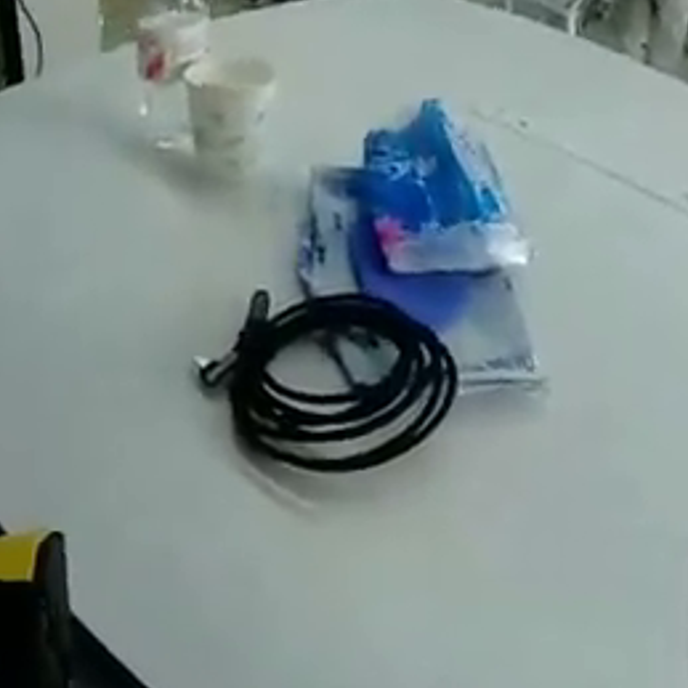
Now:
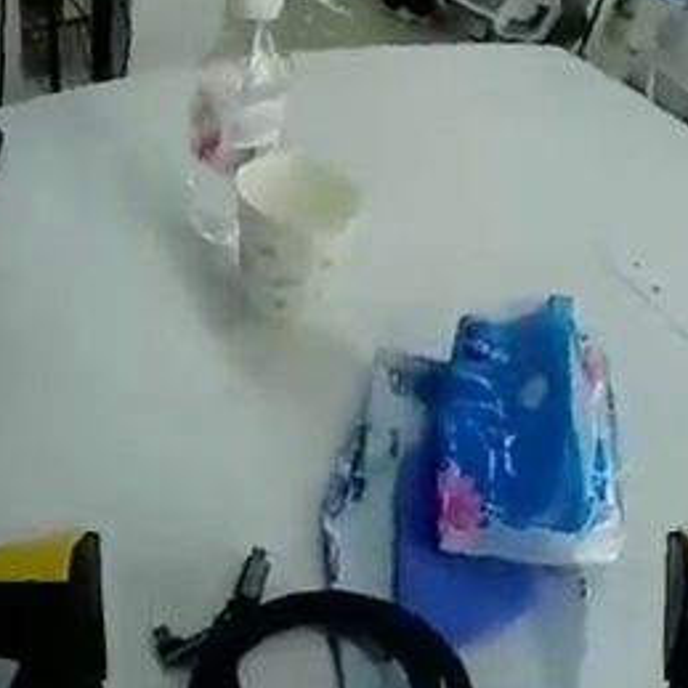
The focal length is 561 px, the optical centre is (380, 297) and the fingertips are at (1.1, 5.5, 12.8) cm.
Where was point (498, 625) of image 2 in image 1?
[450, 316]
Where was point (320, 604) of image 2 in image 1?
[313, 313]
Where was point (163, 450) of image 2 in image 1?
[170, 266]
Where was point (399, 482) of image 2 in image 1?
[349, 243]
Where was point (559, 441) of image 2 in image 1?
[454, 182]
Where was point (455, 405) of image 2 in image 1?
[375, 182]
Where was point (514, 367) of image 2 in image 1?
[412, 157]
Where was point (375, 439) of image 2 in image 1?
[324, 220]
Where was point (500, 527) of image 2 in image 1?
[429, 234]
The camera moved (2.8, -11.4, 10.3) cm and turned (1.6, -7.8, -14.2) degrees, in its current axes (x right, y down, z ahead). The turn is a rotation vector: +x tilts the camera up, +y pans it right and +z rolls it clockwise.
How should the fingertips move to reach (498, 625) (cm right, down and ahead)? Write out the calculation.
In image 1: (450, 316)
Lens distortion: too large to triangulate
Depth by eye ≈ 21.9 cm
Right of the camera ≈ 5.3 cm
Down from the camera ≈ 14.9 cm
Offset = (right, down, depth) − fingertips = (5.3, 14.9, 21.9) − (1.1, 5.5, 12.8) = (4.2, 9.4, 9.1) cm
Between the fingers? no
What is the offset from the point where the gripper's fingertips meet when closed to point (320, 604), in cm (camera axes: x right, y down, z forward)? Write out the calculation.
In image 1: (313, 313)
Lens distortion: too large to triangulate
Depth by eye ≈ 20.4 cm
Right of the camera ≈ -2.5 cm
Down from the camera ≈ 12.6 cm
Offset = (right, down, depth) − fingertips = (-2.5, 12.6, 20.4) − (1.1, 5.5, 12.8) = (-3.6, 7.1, 7.6) cm
Between the fingers? no
